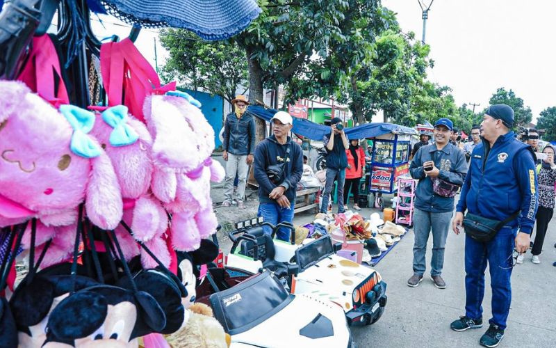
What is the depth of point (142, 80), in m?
1.382
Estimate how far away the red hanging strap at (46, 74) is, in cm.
114.1
